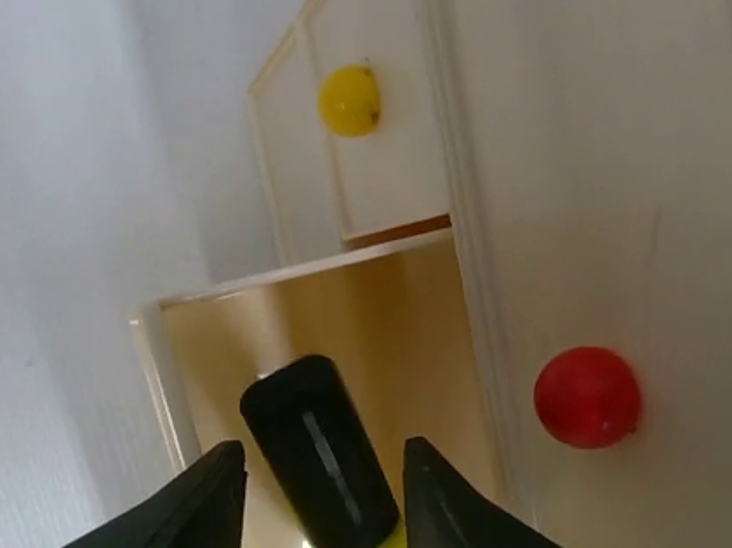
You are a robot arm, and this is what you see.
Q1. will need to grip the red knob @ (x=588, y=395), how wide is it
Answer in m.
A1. 0.019 metres.

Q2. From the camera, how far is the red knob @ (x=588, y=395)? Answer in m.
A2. 0.122 metres.

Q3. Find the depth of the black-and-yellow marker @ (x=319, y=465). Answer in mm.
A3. 169 millimetres.

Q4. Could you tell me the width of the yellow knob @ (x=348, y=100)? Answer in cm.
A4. 1.8 centimetres.

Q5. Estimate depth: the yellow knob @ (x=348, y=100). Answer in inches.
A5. 7.4 inches.

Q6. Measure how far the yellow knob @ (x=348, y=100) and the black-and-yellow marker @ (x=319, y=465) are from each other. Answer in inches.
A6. 3.9 inches.

